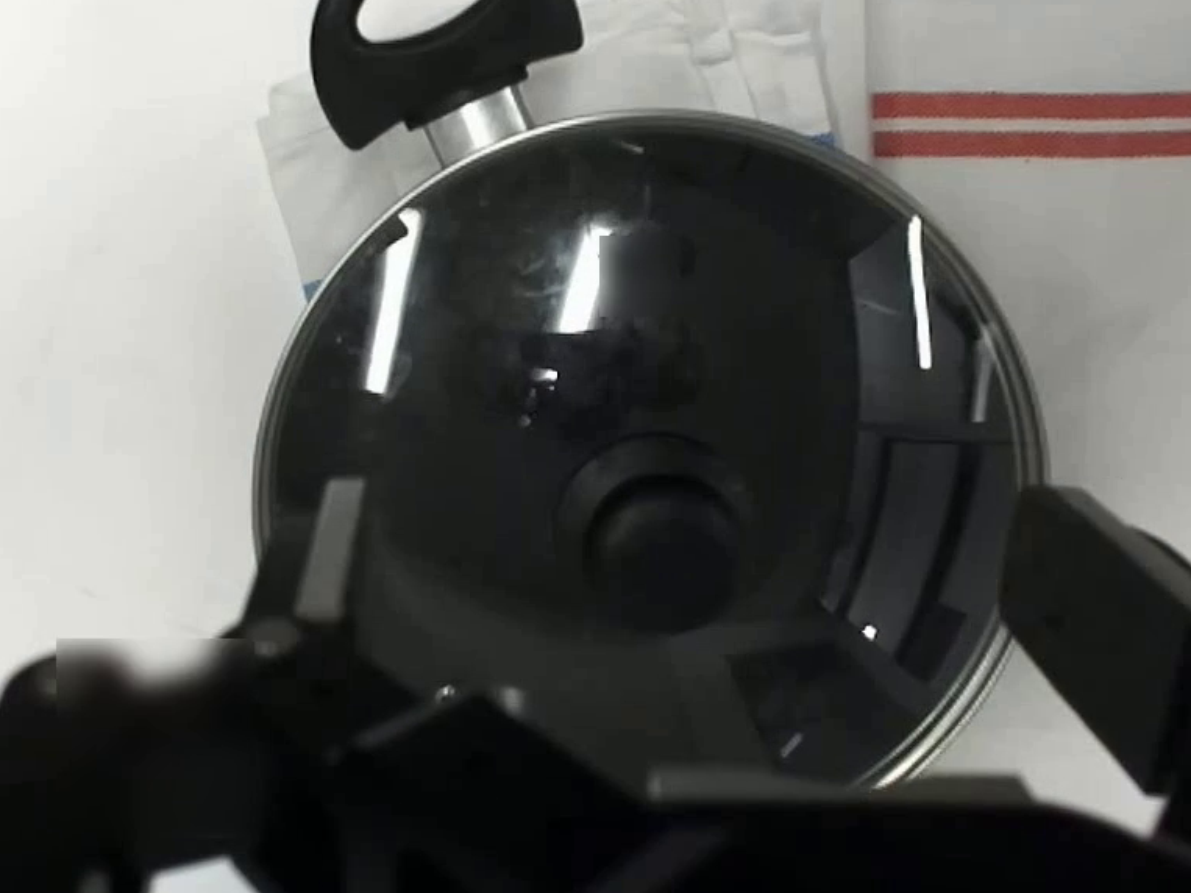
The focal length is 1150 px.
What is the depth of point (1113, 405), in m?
0.47
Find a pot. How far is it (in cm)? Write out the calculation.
Location: (654, 370)
Edge pixels: (362, 238), (996, 669)
Size in the image = √((996 - 362)² + (669 - 238)²) = 767 px
Physical size ≈ 23.6 cm
Distance from the camera = focal length · physical size / size in the image = 1150 · 23.6 / 767 = 35.4 cm
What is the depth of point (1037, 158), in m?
0.45
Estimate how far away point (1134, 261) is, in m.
0.46
